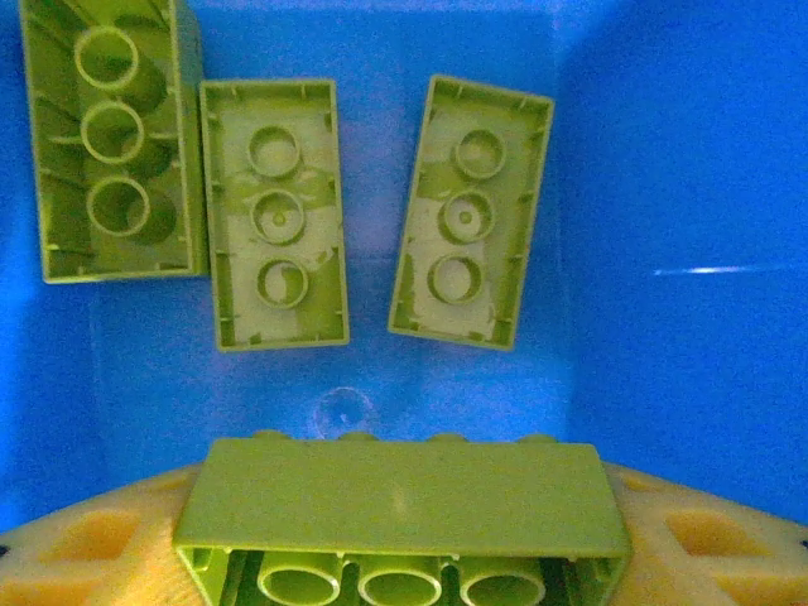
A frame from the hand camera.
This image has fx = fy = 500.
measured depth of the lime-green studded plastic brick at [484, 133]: 13.0 cm
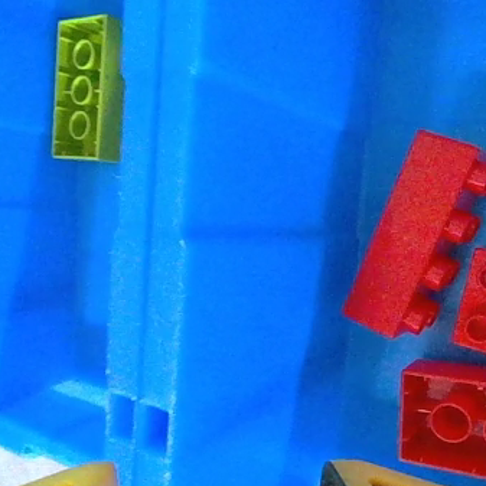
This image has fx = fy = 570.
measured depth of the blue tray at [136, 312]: 13.7 cm
